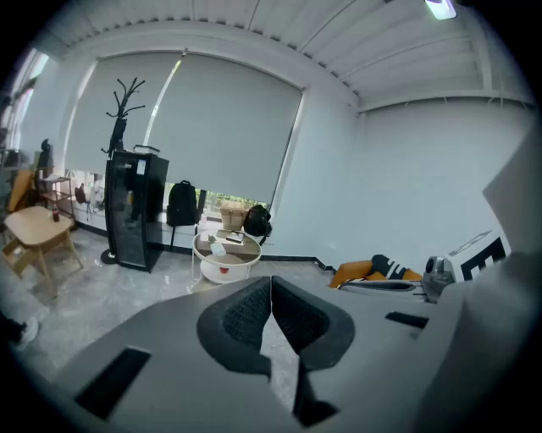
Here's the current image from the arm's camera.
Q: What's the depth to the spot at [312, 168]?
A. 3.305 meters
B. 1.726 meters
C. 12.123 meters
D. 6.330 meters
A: B
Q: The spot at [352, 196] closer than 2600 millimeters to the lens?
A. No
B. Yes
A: B
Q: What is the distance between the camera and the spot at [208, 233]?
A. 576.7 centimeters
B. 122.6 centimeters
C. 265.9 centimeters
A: B
